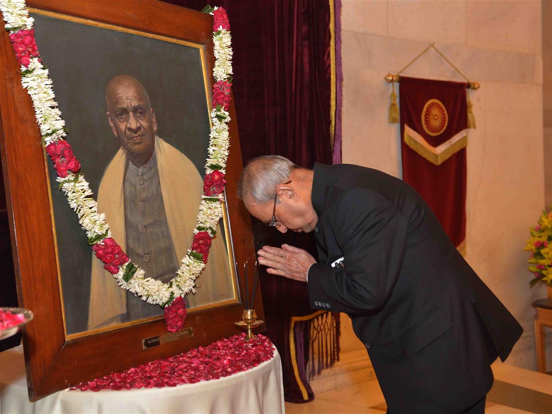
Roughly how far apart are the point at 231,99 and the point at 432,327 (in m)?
1.44

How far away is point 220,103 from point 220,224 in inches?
22.5

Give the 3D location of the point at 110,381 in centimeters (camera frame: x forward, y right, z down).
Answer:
(232, -61, 64)

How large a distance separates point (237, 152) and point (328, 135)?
192 centimetres

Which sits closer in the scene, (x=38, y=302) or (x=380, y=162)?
(x=38, y=302)

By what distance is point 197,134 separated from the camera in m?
2.95

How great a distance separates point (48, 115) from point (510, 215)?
5356 millimetres

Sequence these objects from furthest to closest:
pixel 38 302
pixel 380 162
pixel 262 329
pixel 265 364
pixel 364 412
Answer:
pixel 380 162 > pixel 364 412 > pixel 262 329 > pixel 265 364 > pixel 38 302

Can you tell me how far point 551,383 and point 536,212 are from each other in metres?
1.89

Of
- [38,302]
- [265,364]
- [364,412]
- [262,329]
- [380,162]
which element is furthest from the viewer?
[380,162]

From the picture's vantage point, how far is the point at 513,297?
649 cm

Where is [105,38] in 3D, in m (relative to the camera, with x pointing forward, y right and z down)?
(2.60, -0.70, -0.69)

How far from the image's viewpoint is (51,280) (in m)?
2.25

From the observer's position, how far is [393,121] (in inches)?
219

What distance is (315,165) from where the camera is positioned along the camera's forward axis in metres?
2.63

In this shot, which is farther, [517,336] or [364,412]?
[364,412]

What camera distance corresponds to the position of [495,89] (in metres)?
6.41

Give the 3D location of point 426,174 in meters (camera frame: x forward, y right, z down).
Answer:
(5.75, 1.37, -0.29)

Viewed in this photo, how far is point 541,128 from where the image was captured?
6.81 m

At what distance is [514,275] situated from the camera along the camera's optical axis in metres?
6.52

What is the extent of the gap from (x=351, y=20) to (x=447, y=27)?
4.00ft

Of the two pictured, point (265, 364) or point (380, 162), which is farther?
point (380, 162)

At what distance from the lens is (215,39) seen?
9.93 ft
